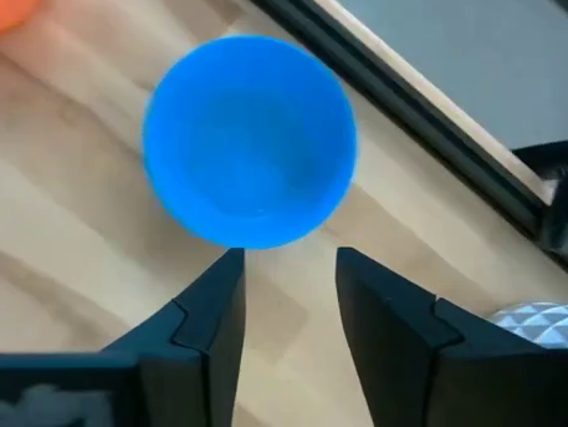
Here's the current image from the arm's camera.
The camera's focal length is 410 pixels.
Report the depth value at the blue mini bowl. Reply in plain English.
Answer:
0.269 m or so.
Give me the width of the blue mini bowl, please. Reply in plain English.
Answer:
roughly 0.117 m
